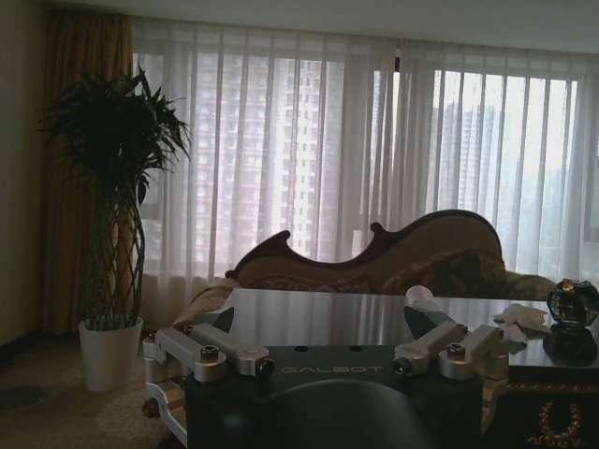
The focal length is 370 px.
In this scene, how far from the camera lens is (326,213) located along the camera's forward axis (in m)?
2.79

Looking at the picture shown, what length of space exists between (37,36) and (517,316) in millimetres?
3033

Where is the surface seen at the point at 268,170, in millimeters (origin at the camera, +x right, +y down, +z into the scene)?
(-236, -438, 2739)

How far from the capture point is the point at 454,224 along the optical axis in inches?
87.29

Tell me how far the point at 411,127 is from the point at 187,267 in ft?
6.53

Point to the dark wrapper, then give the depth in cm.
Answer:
(572, 304), 79.1 cm

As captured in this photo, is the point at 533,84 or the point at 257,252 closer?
the point at 257,252

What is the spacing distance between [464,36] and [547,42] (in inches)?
22.22

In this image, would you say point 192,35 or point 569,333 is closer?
point 569,333

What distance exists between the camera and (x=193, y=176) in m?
2.71

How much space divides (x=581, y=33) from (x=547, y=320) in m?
2.41

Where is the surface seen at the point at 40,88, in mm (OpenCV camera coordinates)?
(-1713, -936, 2419)

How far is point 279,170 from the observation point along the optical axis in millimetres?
2745

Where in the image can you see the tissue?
[519, 315]

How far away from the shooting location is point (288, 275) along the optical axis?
6.602ft

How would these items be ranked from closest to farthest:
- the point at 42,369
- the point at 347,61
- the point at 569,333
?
the point at 569,333, the point at 42,369, the point at 347,61

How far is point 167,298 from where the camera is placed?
2753 millimetres

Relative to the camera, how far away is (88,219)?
252.1 cm

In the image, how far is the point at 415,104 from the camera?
2808 mm
